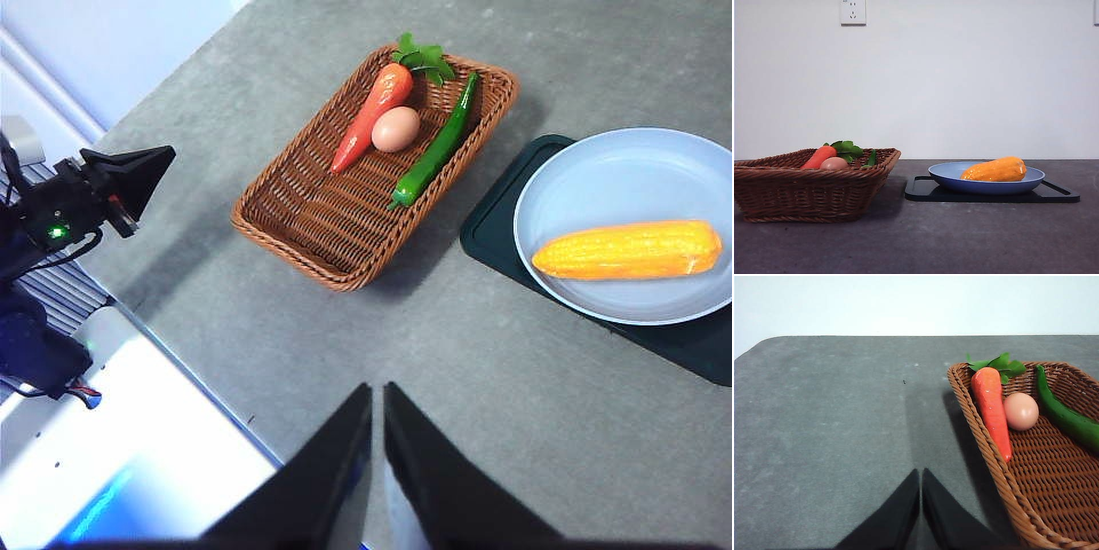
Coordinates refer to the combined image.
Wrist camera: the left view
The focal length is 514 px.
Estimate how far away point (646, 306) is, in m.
0.42
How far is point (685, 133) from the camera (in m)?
0.45
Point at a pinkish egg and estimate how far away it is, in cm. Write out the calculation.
Location: (397, 128)
Edge pixels: (373, 129), (419, 129)
Apparent size = 419 − 373 = 46 px
Actual size ≈ 5.0 cm
Distance = focal length × actual size / apparent size = 514 × 5.0 / 46 = 55.9 cm
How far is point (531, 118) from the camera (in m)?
0.56
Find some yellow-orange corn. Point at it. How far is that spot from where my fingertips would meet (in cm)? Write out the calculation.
Where the fingertips would meet: pixel (379, 397), depth ≈ 12.3 cm
Yellow-orange corn: pixel (628, 251), depth ≈ 40.3 cm
Forward = object depth − fingertip depth = 40.3 − 12.3 = 28.0 cm
Right of the fingertips ≈ 19.6 cm
Down from the fingertips ≈ -4.7 cm
Total distance = √(forward² + right² + down²) = √(28.0² + 19.6² + (-4.7)²) = 34.5 cm
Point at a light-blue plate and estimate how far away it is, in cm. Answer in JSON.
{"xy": [595, 172], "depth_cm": 48.6}
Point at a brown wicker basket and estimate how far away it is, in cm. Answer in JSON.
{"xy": [310, 235], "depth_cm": 55.7}
